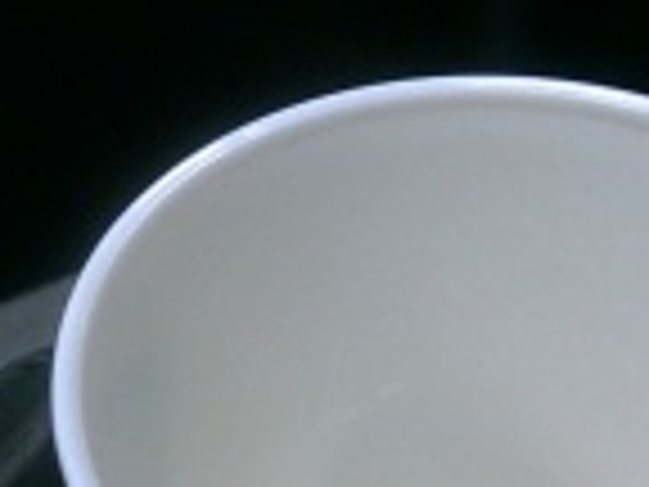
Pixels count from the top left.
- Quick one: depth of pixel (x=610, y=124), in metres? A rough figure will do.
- Pixel (x=610, y=124) sits about 0.10 metres away.
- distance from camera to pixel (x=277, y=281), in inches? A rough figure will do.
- About 4 inches from the camera.
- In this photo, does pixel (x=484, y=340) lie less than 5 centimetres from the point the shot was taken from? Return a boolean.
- False
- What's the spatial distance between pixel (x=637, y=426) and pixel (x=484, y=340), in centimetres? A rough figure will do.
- Looks like 2 centimetres.
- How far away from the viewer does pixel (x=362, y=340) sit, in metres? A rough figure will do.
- 0.12 metres.
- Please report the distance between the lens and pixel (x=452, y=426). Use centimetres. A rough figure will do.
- I'd estimate 13 centimetres.
